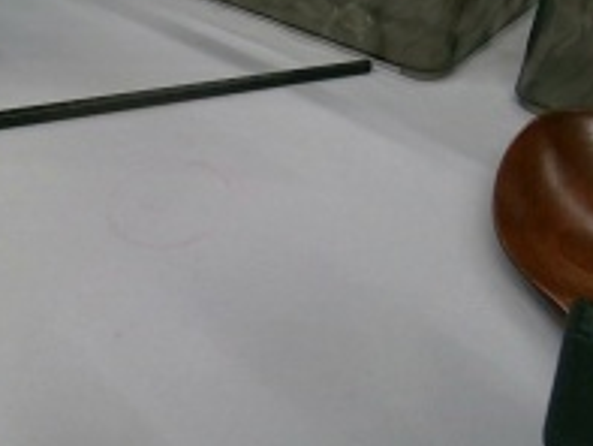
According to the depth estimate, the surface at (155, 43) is 10.6 inches from the camera.
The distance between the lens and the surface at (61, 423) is 5.8 inches.
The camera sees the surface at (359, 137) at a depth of 8.7 inches.
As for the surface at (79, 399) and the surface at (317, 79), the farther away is the surface at (317, 79).
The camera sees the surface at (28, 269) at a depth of 7.2 inches.
